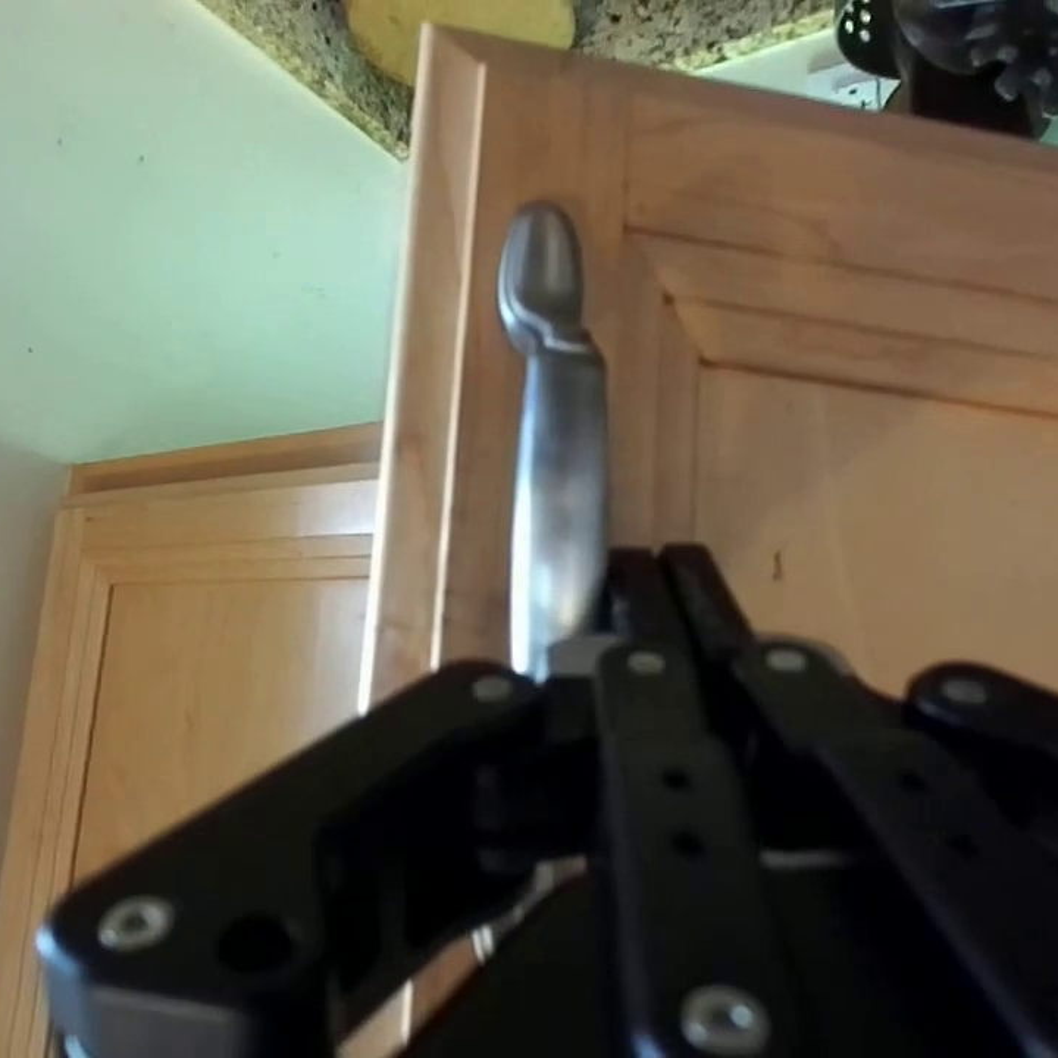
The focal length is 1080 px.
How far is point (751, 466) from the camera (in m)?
0.191
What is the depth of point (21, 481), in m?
0.694
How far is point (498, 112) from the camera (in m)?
0.182
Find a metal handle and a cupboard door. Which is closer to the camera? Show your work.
Metal handle: at (560, 454), depth: about 16.0 cm
Cupboard door: at (983, 487), depth: about 20.1 cm
Comparison: 16.0 < 20.1
Closer: metal handle
